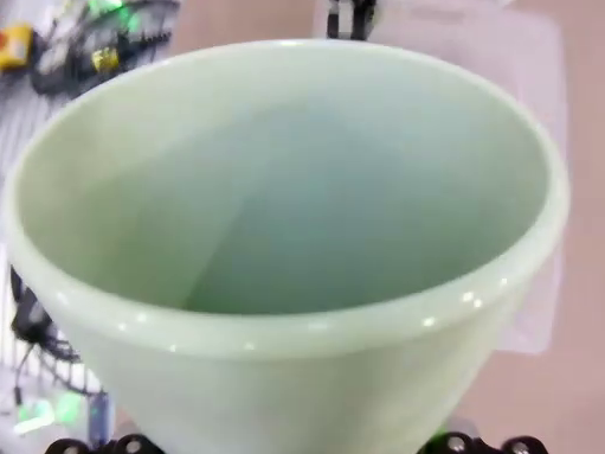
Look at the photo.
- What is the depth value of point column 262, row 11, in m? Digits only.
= 0.444
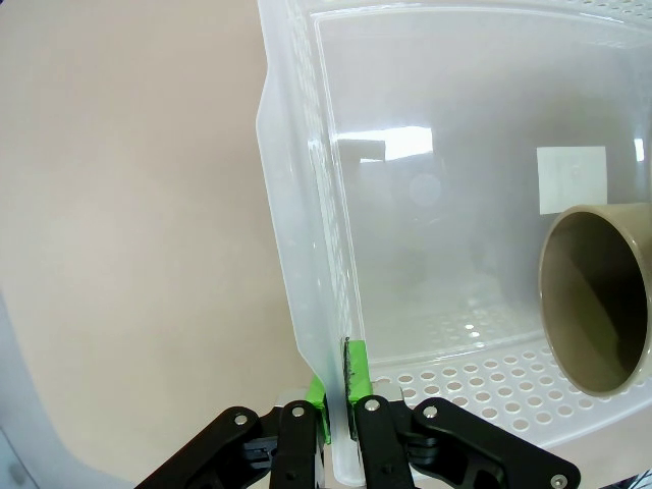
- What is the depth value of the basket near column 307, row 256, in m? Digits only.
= 0.105
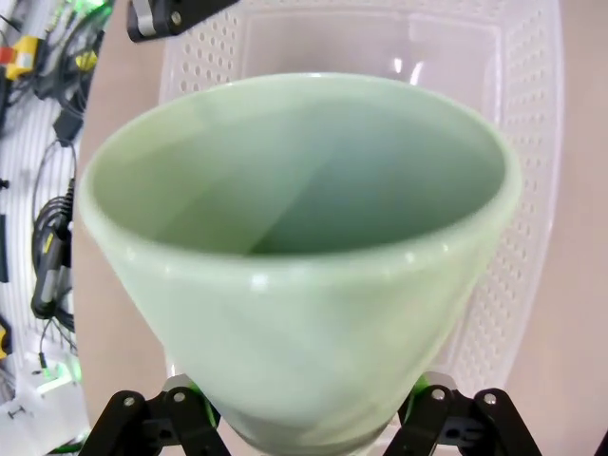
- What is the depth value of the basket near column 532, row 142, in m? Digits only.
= 0.144
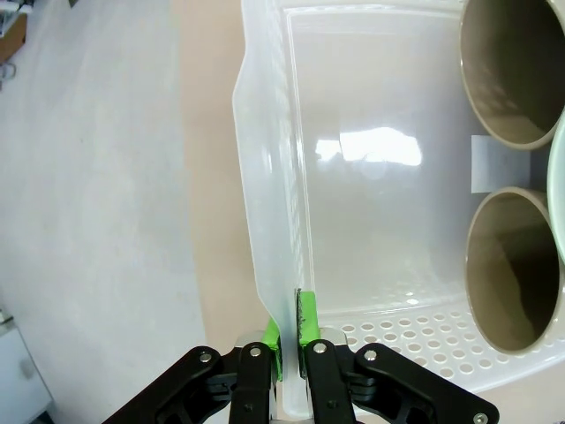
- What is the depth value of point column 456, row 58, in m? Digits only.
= 0.178
